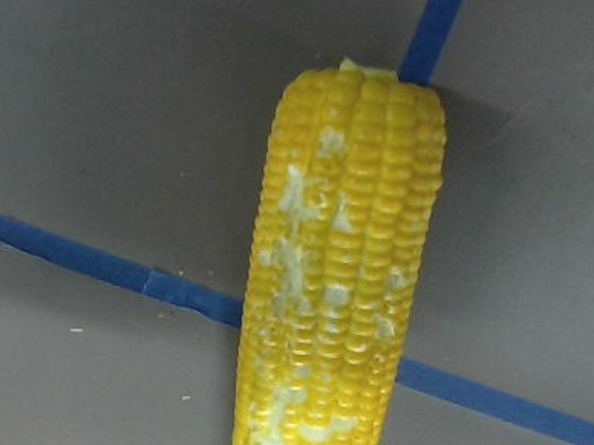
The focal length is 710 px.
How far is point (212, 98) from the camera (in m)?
0.226
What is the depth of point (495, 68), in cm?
22.2
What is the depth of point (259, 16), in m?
0.220
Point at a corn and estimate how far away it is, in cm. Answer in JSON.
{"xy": [355, 138], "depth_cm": 18.1}
